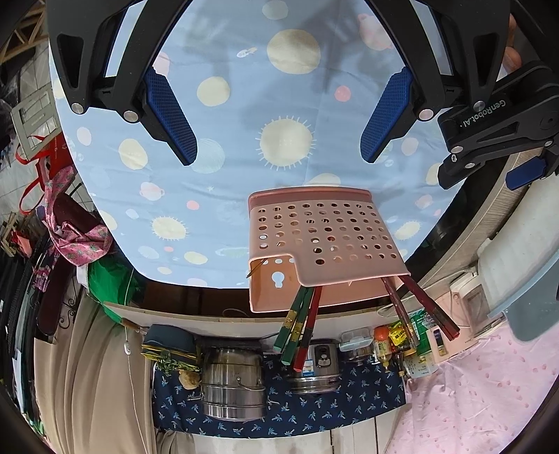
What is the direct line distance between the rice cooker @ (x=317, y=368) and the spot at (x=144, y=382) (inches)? It's about 35 inches.
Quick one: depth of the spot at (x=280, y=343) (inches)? 6 inches from the camera.
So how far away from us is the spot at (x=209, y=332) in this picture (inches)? Estimated at 28 inches.
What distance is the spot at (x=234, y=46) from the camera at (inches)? The camera is 6 inches from the spot at (x=234, y=46).
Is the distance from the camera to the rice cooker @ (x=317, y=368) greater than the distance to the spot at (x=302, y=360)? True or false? True
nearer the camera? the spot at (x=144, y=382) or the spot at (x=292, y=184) Looks like the spot at (x=292, y=184).
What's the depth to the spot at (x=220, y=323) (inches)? It's roughly 25 inches from the lens.
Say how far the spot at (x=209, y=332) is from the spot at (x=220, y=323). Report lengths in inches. Roughly 6 inches in a straight line.
